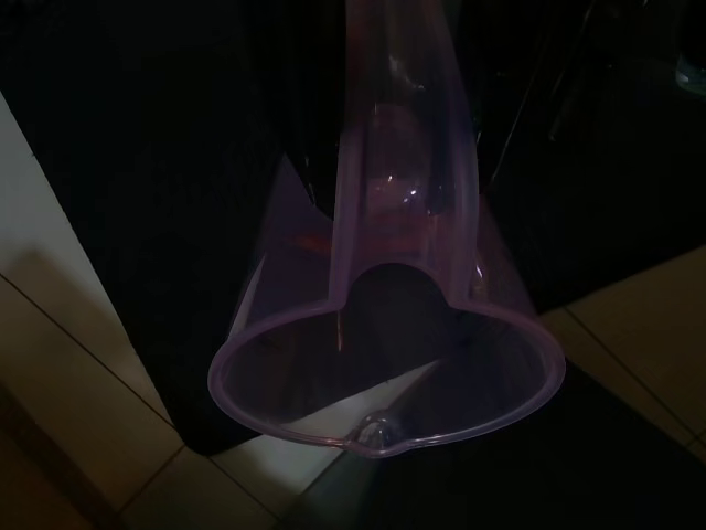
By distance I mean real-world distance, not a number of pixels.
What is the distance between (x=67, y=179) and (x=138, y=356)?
0.962 feet

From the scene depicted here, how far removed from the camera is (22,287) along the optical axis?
2.232 ft

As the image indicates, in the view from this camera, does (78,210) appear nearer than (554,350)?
No

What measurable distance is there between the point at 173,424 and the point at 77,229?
0.346 meters

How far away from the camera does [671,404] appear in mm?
676

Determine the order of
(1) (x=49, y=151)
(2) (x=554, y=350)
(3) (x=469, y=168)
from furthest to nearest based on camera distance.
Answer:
(1) (x=49, y=151) → (2) (x=554, y=350) → (3) (x=469, y=168)

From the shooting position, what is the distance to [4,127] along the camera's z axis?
2.128ft

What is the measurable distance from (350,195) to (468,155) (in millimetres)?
22

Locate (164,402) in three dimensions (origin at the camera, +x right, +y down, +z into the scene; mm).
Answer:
(-307, 211, 703)

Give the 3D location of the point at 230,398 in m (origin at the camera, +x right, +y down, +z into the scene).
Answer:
(-0.032, 0.032, 0.111)

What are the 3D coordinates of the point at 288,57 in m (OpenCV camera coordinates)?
(-0.009, -0.031, 0.063)

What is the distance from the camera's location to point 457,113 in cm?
7.7

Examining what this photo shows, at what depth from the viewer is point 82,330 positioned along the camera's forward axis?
0.688m

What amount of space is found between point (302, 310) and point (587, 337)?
0.690m

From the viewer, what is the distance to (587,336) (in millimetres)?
660

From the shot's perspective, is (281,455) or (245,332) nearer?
(245,332)

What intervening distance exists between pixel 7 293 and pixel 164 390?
29.3cm

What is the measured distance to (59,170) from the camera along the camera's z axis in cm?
65.3

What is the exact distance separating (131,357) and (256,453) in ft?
0.837

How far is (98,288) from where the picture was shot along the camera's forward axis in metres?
0.676

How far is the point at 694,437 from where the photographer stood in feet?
2.237

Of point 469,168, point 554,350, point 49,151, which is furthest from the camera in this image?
point 49,151

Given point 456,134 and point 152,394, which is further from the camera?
point 152,394
